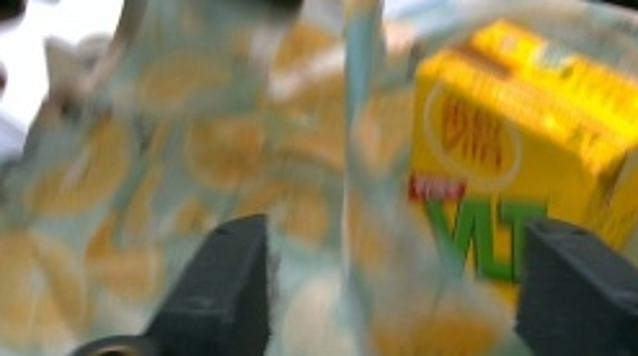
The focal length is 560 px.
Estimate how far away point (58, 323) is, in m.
0.21
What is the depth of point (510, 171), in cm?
15.4
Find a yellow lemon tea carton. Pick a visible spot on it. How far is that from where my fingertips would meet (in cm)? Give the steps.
Where the fingertips would meet: pixel (391, 264), depth ≈ 11.2 cm
Yellow lemon tea carton: pixel (543, 132), depth ≈ 14.0 cm
Forward = object depth - fingertip depth = 14.0 - 11.2 = 2.8 cm
Right of the fingertips ≈ 4.0 cm
Down from the fingertips ≈ -3.1 cm
Straight-line distance = √(forward² + right² + down²) = √(2.8² + 4.0² + (-3.1)²) = 5.8 cm
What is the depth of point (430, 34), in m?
0.18
